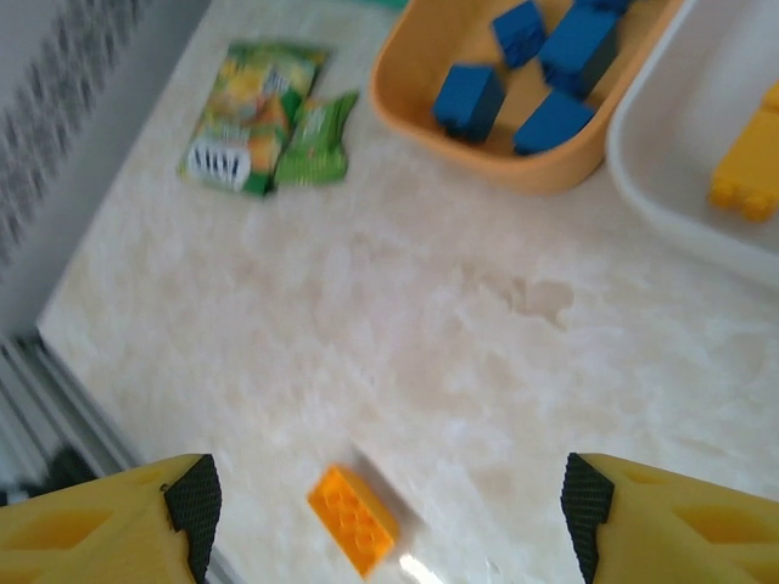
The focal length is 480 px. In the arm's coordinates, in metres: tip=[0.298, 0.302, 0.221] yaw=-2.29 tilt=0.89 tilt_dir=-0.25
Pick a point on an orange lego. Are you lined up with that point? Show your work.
Orange lego: pixel (353, 514)
Where the gripper would land if lowered straight down: (570, 462)
Error right in the picture ≈ -0.130 m
Error up in the picture ≈ -0.032 m
Picture right, in the arm's axes = (cos(yaw), sin(yaw)) = (cos(-2.29), sin(-2.29)) = (-0.659, -0.752)
Picture up, in the arm's axes = (-sin(yaw), cos(yaw)) = (0.752, -0.659)
Move = error right * picture right + error up * picture up = -0.130 * (-0.659, -0.752) + (-0.032) * (0.752, -0.659) = (0.062, 0.119) m
Goal = tip + move = (0.298, 0.302) + (0.062, 0.119) = (0.360, 0.421) m
Distance to move = sqrt(0.062^2 + 0.119^2) = 0.134 m
Lined up (within 0.02 m)? 0.134 >= 0.02, so no
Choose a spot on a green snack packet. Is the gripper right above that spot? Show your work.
Green snack packet: pixel (314, 158)
Where the gripper would land if lowered straight down: (570, 462)
Error right in the picture ≈ -0.175 m
Error up in the picture ≈ 0.240 m
Picture right, in the arm's axes = (cos(yaw), sin(yaw)) = (cos(-2.29), sin(-2.29)) = (-0.659, -0.752)
Picture up, in the arm's axes = (-sin(yaw), cos(yaw)) = (0.752, -0.659)
Move = error right * picture right + error up * picture up = -0.175 * (-0.659, -0.752) + 0.240 * (0.752, -0.659) = (0.296, -0.027) m
Goal = tip + move = (0.298, 0.302) + (0.296, -0.027) = (0.594, 0.275) m
Distance to move = sqrt(0.296^2 + (-0.027)^2) = 0.297 m
Lined up (within 0.02 m)? 0.297 >= 0.02, so no
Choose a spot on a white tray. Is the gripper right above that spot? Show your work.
White tray: pixel (701, 84)
Where the gripper would land if lowered straight down: (570, 462)
Error right in the picture ≈ 0.099 m
Error up in the picture ≈ 0.207 m
Picture right, in the arm's axes = (cos(yaw), sin(yaw)) = (cos(-2.29), sin(-2.29)) = (-0.659, -0.752)
Picture up, in the arm's axes = (-sin(yaw), cos(yaw)) = (0.752, -0.659)
Move = error right * picture right + error up * picture up = 0.099 * (-0.659, -0.752) + 0.207 * (0.752, -0.659) = (0.090, -0.211) m
Goal = tip + move = (0.298, 0.302) + (0.090, -0.211) = (0.388, 0.091) m
Distance to move = sqrt(0.090^2 + (-0.211)^2) = 0.229 m
Lined up (within 0.02 m)? 0.229 >= 0.02, so no
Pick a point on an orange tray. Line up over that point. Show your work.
Orange tray: pixel (440, 33)
Where the gripper would land if lowered straight down: (570, 462)
Error right in the picture ≈ -0.049 m
Error up in the picture ≈ 0.293 m
Picture right, in the arm's axes = (cos(yaw), sin(yaw)) = (cos(-2.29), sin(-2.29)) = (-0.659, -0.752)
Picture up, in the arm's axes = (-sin(yaw), cos(yaw)) = (0.752, -0.659)
Move = error right * picture right + error up * picture up = -0.049 * (-0.659, -0.752) + 0.293 * (0.752, -0.659) = (0.253, -0.156) m
Goal = tip + move = (0.298, 0.302) + (0.253, -0.156) = (0.551, 0.146) m
Distance to move = sqrt(0.253^2 + (-0.156)^2) = 0.297 m
Already lined up (within 0.02 m)? 0.297 >= 0.02, so no
